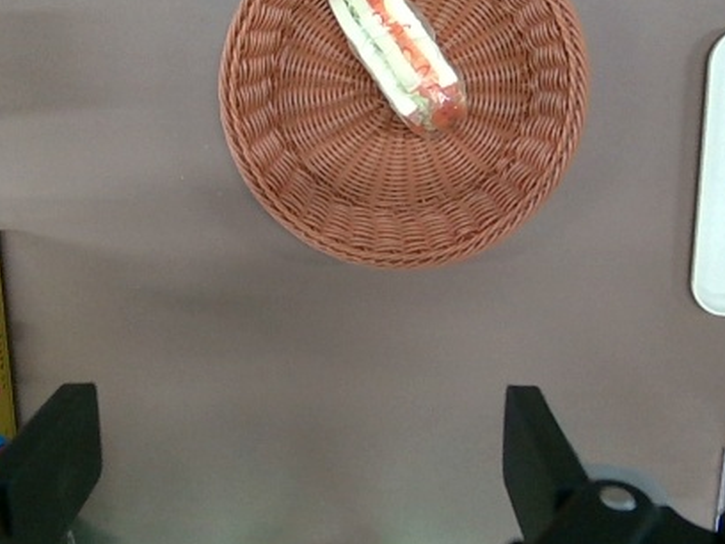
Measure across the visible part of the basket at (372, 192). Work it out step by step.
Actual size ~ 29.0 cm
Opposite edges: (221, 83), (587, 83)
Size in the image = 587 - 221 = 366 px
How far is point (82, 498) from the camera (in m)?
0.137
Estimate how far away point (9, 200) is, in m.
0.621
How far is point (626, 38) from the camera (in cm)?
59.2
